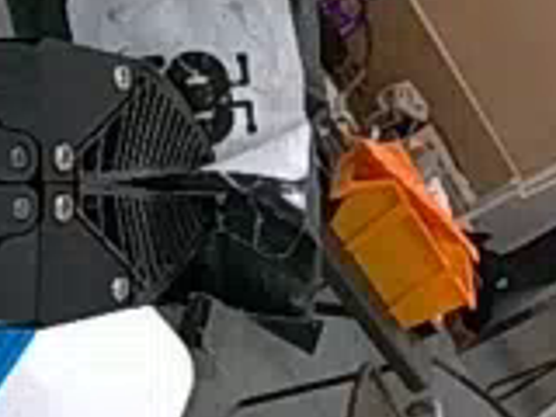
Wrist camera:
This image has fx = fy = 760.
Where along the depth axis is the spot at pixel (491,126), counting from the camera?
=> About 143 inches
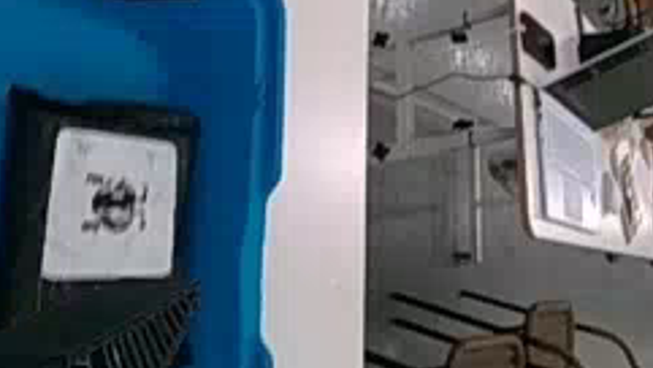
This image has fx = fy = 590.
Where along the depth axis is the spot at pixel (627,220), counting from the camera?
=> About 58 inches
